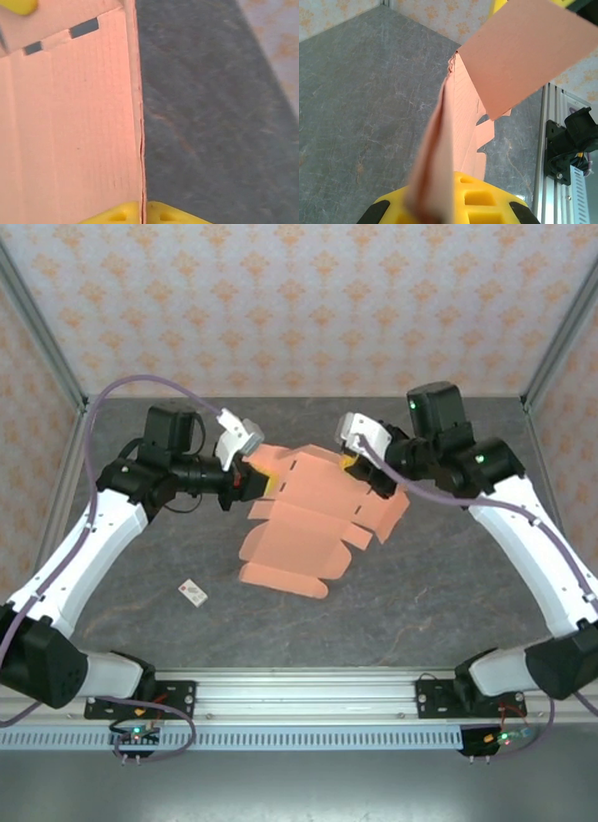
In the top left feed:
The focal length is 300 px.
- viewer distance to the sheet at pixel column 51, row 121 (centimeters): 14.9
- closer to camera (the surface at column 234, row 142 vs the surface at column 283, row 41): surface at column 234, row 142
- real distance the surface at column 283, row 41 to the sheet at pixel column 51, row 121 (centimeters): 57.2
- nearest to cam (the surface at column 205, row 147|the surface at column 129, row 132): surface at column 129, row 132
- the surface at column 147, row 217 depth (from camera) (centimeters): 7.9
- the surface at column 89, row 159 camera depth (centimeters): 13.3
